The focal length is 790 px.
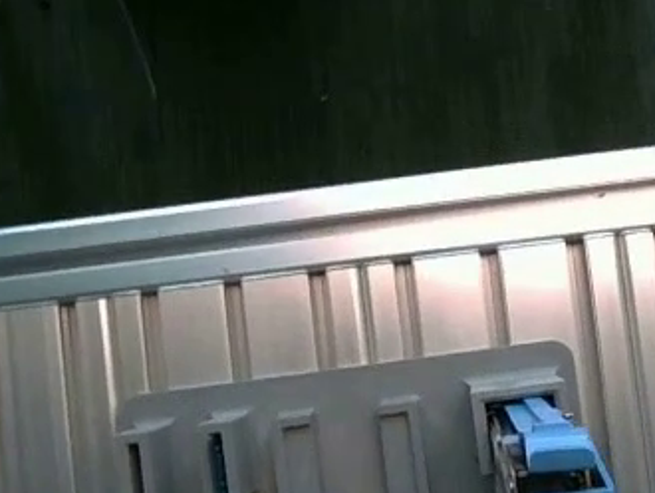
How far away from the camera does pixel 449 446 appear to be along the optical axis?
336 mm

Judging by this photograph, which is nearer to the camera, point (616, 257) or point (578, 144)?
point (616, 257)

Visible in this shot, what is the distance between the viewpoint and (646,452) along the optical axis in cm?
33.0

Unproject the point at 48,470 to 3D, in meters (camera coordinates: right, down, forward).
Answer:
(-0.123, 0.101, 0.370)

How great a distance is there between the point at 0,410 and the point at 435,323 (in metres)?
0.20

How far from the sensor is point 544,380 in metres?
0.32

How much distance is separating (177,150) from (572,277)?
92.7cm

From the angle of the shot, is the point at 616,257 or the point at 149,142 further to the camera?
the point at 149,142

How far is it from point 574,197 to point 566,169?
13 millimetres

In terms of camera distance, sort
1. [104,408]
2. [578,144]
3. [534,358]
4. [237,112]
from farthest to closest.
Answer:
[237,112] → [578,144] → [104,408] → [534,358]

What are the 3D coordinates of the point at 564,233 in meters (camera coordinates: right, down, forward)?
(0.106, -0.006, 0.341)

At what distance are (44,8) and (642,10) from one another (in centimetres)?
88.0

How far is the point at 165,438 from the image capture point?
351mm

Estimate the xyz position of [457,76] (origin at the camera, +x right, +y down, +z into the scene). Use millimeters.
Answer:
(189, -244, 1123)

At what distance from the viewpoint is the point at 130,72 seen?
121.6 cm

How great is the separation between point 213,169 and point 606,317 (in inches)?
35.64

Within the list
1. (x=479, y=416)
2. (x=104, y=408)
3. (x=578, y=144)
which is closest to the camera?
(x=479, y=416)

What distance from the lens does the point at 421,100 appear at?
1130mm

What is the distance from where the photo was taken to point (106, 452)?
1.200 ft

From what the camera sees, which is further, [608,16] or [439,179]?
[608,16]

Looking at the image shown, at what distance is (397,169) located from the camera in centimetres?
113.3

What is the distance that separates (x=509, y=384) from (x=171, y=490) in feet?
0.50

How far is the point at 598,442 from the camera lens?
334 mm
